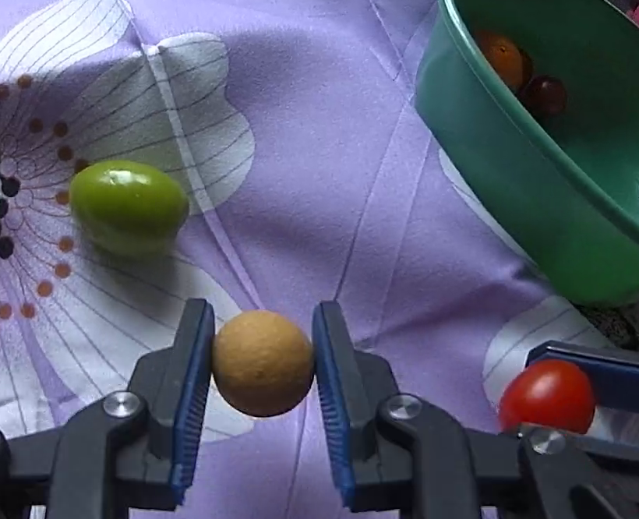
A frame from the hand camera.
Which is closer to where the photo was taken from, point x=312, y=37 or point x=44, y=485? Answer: Point x=44, y=485
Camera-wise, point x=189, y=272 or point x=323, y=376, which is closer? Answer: Point x=323, y=376
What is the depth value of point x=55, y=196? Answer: 15.2cm
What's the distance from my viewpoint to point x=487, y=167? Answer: 16.9cm
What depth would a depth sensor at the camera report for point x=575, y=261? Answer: 16.1cm
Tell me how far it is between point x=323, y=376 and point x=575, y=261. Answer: 11.4cm
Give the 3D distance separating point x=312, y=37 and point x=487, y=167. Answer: 9.5cm
